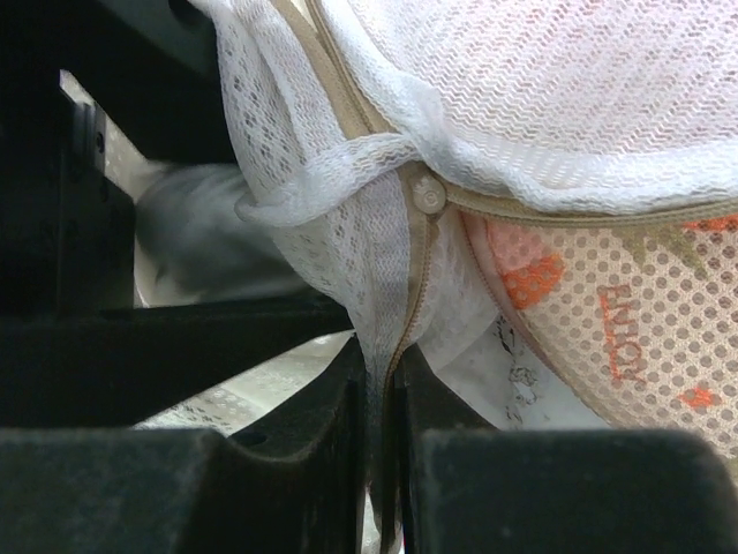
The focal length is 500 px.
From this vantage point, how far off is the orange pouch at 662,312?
0.10 meters.

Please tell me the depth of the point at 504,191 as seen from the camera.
0.10 meters.

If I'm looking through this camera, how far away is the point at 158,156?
0.14 meters.

